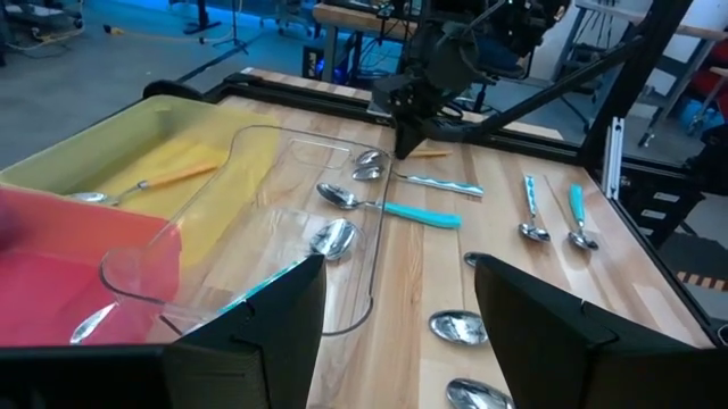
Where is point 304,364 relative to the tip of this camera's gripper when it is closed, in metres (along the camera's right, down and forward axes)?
(-0.024, 0.016, -0.027)

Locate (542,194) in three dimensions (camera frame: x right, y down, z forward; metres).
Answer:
(0.282, -0.022, 0.595)

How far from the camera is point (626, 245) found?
514 millimetres

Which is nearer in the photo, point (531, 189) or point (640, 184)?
point (531, 189)

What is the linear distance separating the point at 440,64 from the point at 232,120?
29.4cm

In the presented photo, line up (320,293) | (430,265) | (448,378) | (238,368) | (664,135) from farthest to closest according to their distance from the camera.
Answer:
(664,135)
(430,265)
(448,378)
(320,293)
(238,368)

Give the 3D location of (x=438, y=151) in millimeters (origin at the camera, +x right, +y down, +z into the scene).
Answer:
(125, -100, 655)

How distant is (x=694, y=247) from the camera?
6.821ft

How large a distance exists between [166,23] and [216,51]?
3.612 ft

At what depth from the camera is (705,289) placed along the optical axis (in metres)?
1.786

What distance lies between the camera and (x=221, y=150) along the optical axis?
1.762ft

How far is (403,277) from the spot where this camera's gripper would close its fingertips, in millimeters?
291

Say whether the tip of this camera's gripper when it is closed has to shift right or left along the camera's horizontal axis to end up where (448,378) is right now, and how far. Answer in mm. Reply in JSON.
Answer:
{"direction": "right", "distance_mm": 58}

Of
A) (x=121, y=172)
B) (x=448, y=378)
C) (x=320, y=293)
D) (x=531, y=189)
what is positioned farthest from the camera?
(x=531, y=189)

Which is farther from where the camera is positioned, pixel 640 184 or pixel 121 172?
pixel 640 184

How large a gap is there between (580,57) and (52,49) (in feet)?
15.420

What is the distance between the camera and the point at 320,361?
0.302 meters

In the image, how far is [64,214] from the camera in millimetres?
316

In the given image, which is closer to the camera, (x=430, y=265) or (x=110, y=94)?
(x=430, y=265)

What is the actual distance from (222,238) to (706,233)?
3002 millimetres

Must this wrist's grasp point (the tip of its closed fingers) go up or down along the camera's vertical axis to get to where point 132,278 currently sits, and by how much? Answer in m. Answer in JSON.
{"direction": "down", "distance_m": 0.030}

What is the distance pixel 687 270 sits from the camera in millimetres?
1872

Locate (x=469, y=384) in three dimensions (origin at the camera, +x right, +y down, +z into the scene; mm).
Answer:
(84, 147, 304)

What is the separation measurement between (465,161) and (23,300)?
591 millimetres

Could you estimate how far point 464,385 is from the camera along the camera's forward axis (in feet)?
0.993

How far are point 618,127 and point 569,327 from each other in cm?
73.8

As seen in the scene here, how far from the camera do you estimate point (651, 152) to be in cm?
314.2
